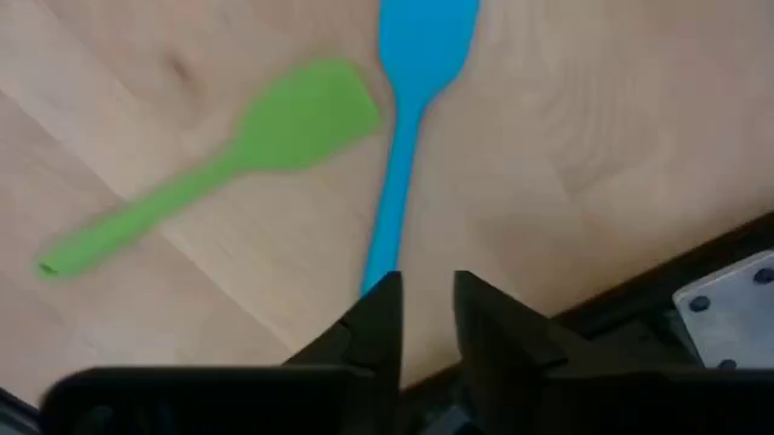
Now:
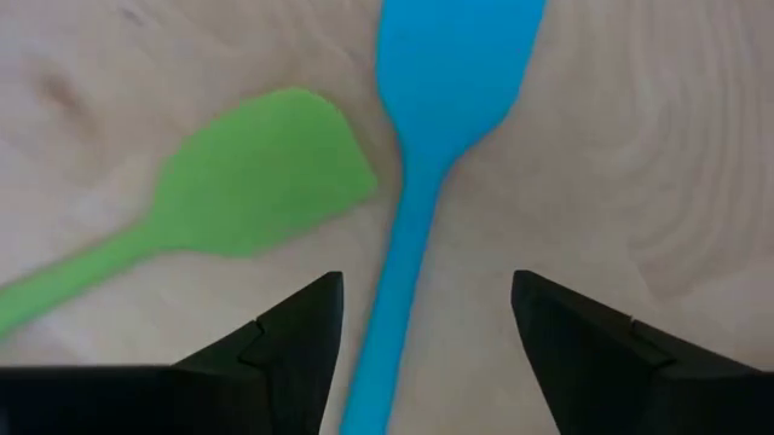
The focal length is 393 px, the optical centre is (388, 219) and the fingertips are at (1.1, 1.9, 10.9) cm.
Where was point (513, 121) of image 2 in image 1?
[466, 75]
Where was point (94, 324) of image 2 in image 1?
[194, 229]
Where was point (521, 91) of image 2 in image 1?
[469, 56]
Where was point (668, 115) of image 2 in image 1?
[565, 68]
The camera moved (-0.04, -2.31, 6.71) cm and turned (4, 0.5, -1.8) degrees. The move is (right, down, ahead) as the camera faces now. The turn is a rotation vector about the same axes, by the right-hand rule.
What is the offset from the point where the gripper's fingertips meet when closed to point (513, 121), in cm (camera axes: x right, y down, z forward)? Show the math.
Match in image 1: (466, 75)
Lens distortion: small
Corrected for the turn = (466, 75) rotated by (-4, -0.5, 1.8) degrees = (465, 108)
Disparity in x = 465 − 513 = -48 px
Pixels from centre = 465 − 388 = 77 px
Depth = (focal length × move right − pixels from centre × move ahead) / disparity = (393 × (-0.04) − 77 × 6.71) / (-48) = (-15.72 − 516.67) / (-48) = -532.39 / (-48) = 11.1 cm
Right of the camera = (x − centre x) × depth / focal length = (513 − 388) × 11.1 / 393 = 3.5 cm
Down from the camera = (y − centre y) × depth / focal length = (121 − 219) × 11.1 / 393 = -2.8 cm
Offset = (right, down, depth) − fingertips = (3.5, -2.8, 11.1) − (1.1, 1.9, 10.9) = (2.4, -4.7, 0.2) cm
If I closed now, would that point be between the fingertips? no
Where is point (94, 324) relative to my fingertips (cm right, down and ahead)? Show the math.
Match in image 1: (194, 229)
Lens distortion: small
Corrected for the turn = (194, 229) rotated by (-4, -0.5, 1.8) degrees = (188, 250)
Disparity in x = 188 − 94 = 94 px
Pixels from centre = 188 − 388 = -200 px
Depth = (focal length × move right − pixels from centre × move ahead) / disparity = (393 × (-0.04) − (-200) × 6.71) / 94 = (-15.72 − (-1342)) / 94 = 1326.28 / 94 = 14.1 cm
Right of the camera = (x − centre x) × depth / focal length = (94 − 388) × 14.1 / 393 = -10.5 cm
Down from the camera = (y − centre y) × depth / focal length = (324 − 219) × 14.1 / 393 = 3.8 cm
Offset = (right, down, depth) − fingertips = (-10.5, 3.8, 14.1) − (1.1, 1.9, 10.9) = (-11.6, 1.9, 3.2) cm
If I closed now, would that point be between the fingertips? no
